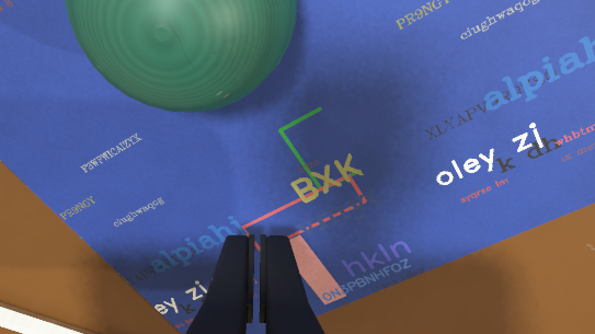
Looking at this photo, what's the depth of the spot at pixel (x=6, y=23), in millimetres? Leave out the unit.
114
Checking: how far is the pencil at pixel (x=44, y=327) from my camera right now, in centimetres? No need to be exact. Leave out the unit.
17
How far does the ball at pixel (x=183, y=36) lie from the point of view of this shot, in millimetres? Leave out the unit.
76
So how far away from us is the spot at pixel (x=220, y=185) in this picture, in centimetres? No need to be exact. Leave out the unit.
14
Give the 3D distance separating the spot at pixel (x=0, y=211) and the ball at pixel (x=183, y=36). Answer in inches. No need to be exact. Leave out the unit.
4
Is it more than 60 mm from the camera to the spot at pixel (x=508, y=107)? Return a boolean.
True
